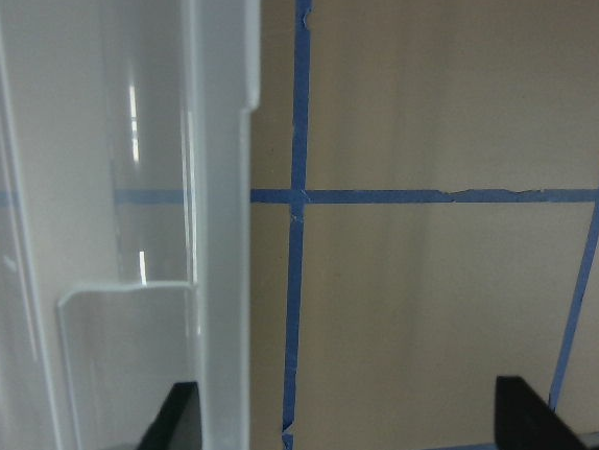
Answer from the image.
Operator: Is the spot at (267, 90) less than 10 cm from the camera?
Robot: No.
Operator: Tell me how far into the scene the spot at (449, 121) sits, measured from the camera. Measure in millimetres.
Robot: Approximately 335 mm.
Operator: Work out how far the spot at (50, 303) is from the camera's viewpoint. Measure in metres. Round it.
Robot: Approximately 0.34 m.
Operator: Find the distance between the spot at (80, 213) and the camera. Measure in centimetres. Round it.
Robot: Approximately 32 cm.
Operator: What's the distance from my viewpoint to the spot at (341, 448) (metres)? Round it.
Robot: Approximately 0.42 m.
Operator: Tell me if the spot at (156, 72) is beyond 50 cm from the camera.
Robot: No.
